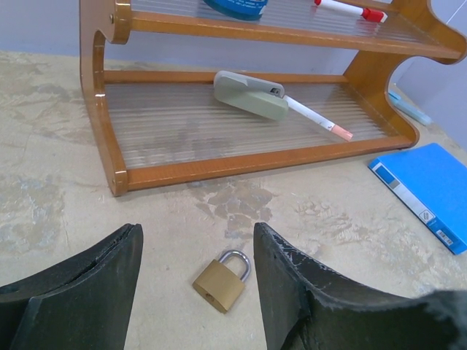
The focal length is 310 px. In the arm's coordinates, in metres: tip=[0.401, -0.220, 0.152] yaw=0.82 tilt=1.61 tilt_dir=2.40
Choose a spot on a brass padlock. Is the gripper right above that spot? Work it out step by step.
Brass padlock: pixel (218, 284)
Where the gripper would land: (154, 330)
Offset right in the picture ~ 0.048 m
Offset up in the picture ~ 0.037 m
Picture right, in the arm's axes = (cos(yaw), sin(yaw)) = (cos(0.82), sin(0.82)) = (0.682, 0.731)
Picture up, in the arm's axes = (-sin(yaw), cos(yaw)) = (-0.731, 0.682)
Move = offset right * picture right + offset up * picture up = 0.048 * (0.682, 0.731) + 0.037 * (-0.731, 0.682) = (0.006, 0.060) m
Target = tip + move = (0.401, -0.220) + (0.006, 0.060) = (0.407, -0.160) m
Distance to move = sqrt(0.006**2 + 0.060**2) = 0.060 m
Lined up (within 0.02 m)? 0.060 >= 0.02, so no
